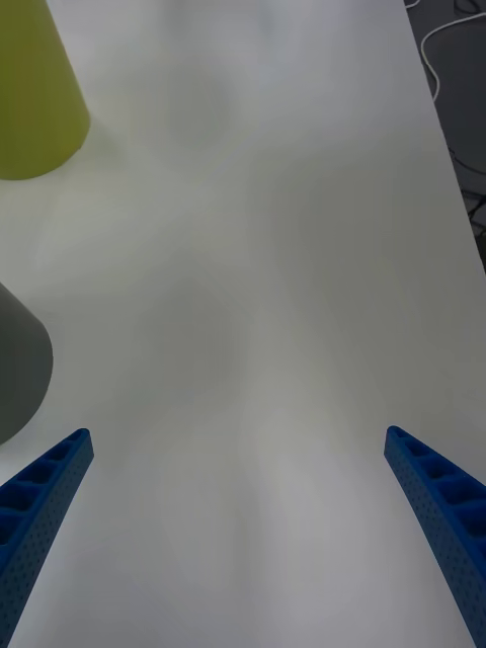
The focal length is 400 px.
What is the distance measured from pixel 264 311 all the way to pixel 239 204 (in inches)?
5.40

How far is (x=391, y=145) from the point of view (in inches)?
18.70

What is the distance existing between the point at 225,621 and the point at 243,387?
0.184m

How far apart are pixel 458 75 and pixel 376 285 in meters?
1.596

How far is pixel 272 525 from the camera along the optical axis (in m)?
0.326

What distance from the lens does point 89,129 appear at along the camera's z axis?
1.681ft

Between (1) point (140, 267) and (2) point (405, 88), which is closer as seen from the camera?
(1) point (140, 267)

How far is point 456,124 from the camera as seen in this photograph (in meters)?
1.426

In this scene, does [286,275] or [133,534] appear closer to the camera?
[133,534]

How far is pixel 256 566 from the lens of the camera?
0.316 m

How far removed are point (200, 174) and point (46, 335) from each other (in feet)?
0.826

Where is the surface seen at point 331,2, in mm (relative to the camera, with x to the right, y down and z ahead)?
(132, -475, 578)

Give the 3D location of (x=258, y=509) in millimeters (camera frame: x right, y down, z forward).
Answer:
(14, 153, 331)

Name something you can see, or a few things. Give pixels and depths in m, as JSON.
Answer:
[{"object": "green bin", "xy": [36, 101], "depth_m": 0.414}, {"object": "gray bin", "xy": [17, 374], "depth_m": 0.335}, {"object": "dark floor", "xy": [468, 131], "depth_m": 1.413}, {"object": "white counter", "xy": [263, 304], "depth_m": 0.403}]

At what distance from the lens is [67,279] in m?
0.429

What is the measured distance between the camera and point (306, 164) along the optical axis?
469 mm

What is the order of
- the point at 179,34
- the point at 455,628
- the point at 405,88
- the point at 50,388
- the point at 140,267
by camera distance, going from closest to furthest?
the point at 455,628
the point at 50,388
the point at 140,267
the point at 405,88
the point at 179,34

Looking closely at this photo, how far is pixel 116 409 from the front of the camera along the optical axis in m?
0.372
